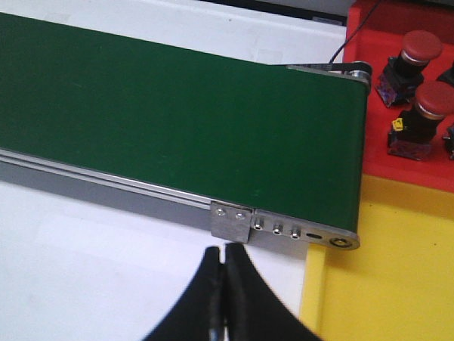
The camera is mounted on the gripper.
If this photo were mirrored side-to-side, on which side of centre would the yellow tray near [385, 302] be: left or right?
Left
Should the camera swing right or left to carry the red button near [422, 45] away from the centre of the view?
Left
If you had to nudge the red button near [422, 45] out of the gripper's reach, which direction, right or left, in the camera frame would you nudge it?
Right
